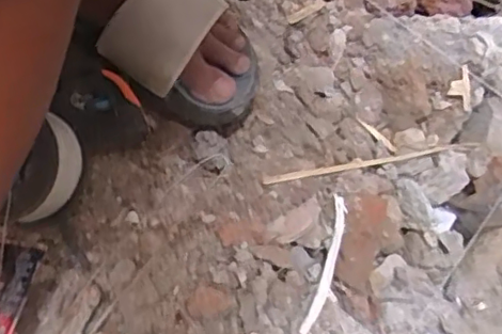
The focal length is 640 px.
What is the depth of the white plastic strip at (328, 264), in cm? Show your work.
Endpoints: (343, 197), (307, 333)
Actual span ≈ 11.3 cm
Apparent span = √((343 - 307)² + (333 - 197)²) = 141 px
Depth = focal length × actual span / apparent span = 640 × 11.3 / 141 = 51.3 cm
